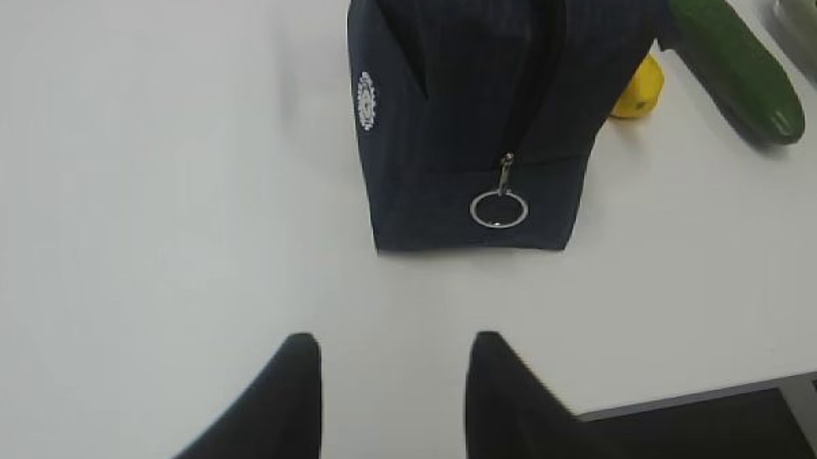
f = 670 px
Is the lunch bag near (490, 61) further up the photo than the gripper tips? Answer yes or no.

yes

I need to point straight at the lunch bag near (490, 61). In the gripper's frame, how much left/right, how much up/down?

1.8 inches right, 0.9 inches up

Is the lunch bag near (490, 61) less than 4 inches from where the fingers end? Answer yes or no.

no

